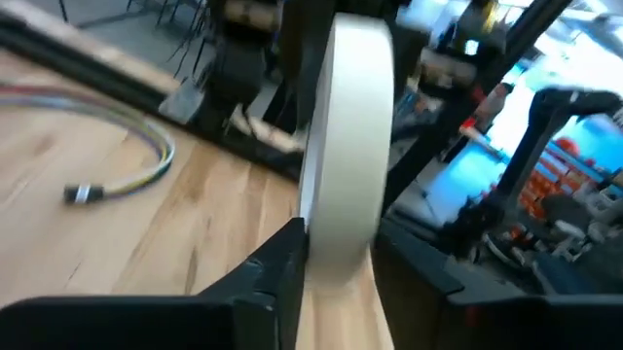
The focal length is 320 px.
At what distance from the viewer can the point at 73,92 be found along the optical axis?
1.558 ft

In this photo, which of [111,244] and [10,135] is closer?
[111,244]

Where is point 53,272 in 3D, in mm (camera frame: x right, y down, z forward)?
(-234, 85, 280)

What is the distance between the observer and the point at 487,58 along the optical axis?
0.210 meters

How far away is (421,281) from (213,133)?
0.544 metres

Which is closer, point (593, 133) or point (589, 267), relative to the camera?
point (589, 267)

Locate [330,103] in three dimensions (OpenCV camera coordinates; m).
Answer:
(0.004, -0.021, 0.087)

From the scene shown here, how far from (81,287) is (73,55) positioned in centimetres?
43.9

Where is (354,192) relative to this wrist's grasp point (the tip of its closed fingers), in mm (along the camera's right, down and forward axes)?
(1, -15, -23)

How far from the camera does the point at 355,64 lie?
0.298 feet

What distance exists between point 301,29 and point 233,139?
42.8cm

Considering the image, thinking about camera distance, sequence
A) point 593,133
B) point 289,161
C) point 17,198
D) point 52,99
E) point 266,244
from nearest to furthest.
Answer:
1. point 266,244
2. point 17,198
3. point 52,99
4. point 289,161
5. point 593,133

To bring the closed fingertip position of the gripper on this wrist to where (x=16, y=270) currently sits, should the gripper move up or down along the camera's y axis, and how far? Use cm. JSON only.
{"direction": "down", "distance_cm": 6.0}

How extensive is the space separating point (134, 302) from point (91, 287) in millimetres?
323

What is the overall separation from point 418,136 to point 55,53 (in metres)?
0.627

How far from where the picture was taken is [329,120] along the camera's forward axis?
0.086 metres

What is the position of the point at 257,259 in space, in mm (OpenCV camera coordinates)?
(-13, 19, 74)

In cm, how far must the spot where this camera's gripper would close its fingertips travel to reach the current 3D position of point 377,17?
15.3

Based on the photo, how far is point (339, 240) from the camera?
92mm

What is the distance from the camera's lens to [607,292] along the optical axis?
2.126m

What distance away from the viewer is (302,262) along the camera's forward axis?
0.288 ft

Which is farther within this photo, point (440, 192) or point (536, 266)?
point (440, 192)

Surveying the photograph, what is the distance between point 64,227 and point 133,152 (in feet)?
0.527

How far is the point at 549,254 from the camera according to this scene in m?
2.457

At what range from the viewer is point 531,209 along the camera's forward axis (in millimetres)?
3012

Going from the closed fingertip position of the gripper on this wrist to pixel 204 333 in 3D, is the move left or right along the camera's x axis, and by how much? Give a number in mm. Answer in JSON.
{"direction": "left", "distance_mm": 23}

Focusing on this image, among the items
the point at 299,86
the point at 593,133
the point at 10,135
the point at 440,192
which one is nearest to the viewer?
the point at 299,86
